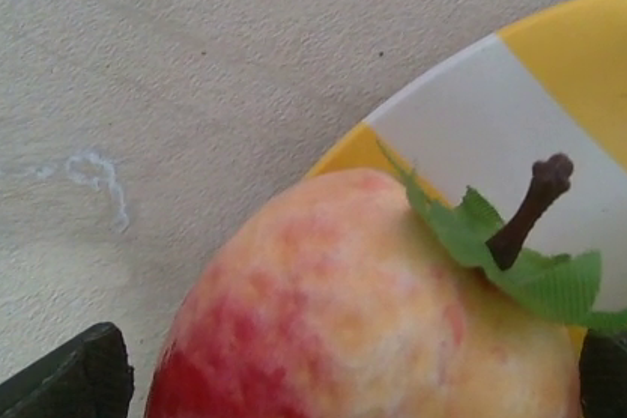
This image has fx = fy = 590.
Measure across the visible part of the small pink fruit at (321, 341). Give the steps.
Actual size ≈ 5.4 cm
Edges: (166, 341), (569, 341)
Apparent size = 569 - 166 = 403 px
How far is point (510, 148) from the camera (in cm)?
11.4
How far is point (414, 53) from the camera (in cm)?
12.2
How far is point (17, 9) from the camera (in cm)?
11.9
